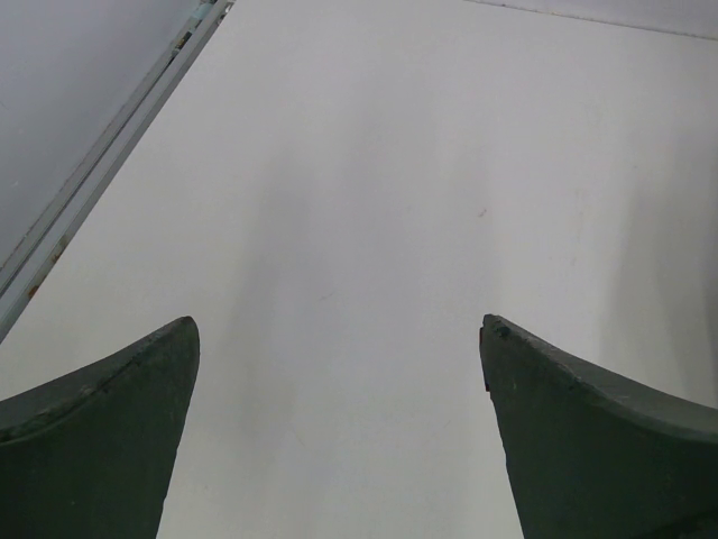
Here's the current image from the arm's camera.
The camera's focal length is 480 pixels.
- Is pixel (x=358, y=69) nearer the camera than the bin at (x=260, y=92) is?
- I can't find the bin in this picture.
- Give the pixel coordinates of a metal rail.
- (x=57, y=225)
